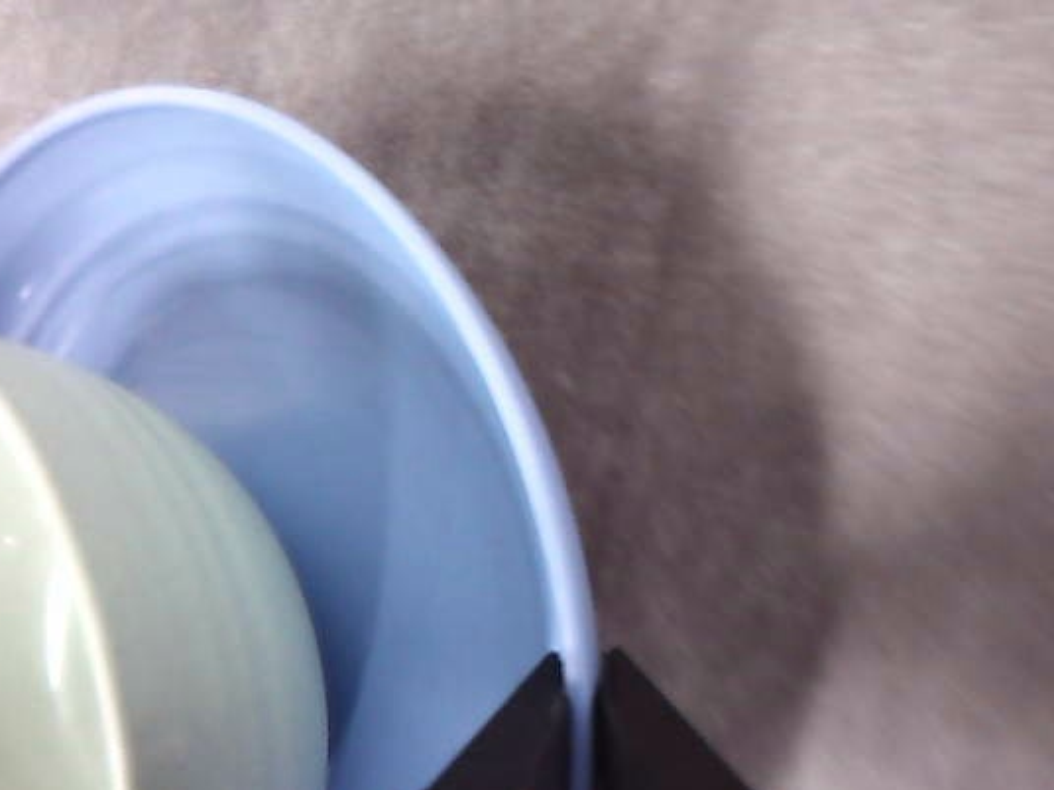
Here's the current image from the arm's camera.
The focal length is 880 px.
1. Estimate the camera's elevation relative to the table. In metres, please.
0.143
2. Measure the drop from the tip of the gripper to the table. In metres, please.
0.035
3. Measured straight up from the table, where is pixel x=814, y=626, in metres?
0.000
